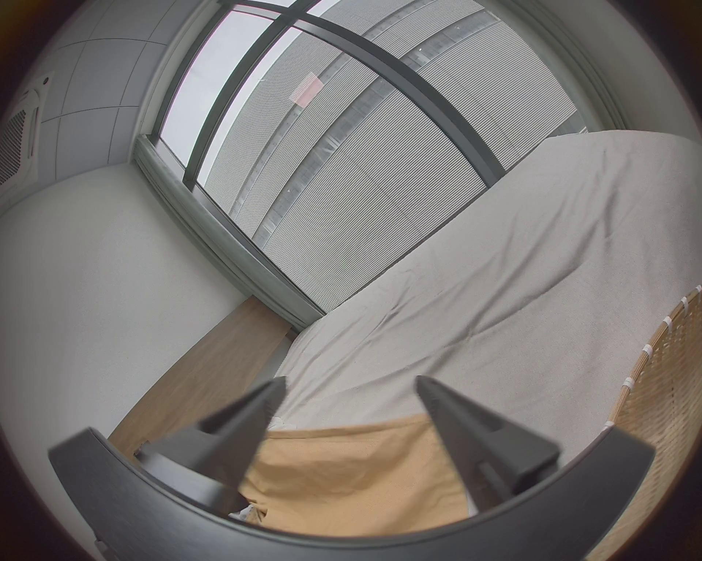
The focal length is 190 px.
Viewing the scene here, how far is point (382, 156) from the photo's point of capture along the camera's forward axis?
886 mm

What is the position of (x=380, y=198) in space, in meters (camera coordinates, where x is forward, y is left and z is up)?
(0.986, -0.163, 0.456)

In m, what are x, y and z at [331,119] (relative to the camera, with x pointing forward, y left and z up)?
(0.846, 0.104, 0.888)

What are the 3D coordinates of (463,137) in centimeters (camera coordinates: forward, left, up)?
(65.5, -51.5, 65.8)

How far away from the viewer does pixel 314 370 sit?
0.69 metres

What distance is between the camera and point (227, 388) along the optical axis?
2.774 feet

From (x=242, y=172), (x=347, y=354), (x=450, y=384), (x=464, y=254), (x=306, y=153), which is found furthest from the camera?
(x=242, y=172)

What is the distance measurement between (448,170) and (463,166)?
3.34 inches

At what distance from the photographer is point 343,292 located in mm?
1289

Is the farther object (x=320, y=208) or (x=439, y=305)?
(x=320, y=208)

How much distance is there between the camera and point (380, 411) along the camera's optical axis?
0.32 m

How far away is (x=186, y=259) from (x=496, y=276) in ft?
5.79

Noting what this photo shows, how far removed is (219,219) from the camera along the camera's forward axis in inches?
48.26

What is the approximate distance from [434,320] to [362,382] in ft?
0.74

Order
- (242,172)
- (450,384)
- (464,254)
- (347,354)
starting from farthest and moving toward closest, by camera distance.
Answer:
1. (242,172)
2. (347,354)
3. (464,254)
4. (450,384)

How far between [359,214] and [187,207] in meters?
1.27

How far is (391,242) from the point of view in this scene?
1073mm

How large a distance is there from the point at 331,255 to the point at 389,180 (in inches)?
22.40

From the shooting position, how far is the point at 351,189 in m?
1.00

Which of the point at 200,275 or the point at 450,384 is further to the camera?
the point at 200,275

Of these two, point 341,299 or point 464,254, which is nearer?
point 464,254

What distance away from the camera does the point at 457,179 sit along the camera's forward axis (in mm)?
839

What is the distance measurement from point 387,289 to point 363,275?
1.380ft
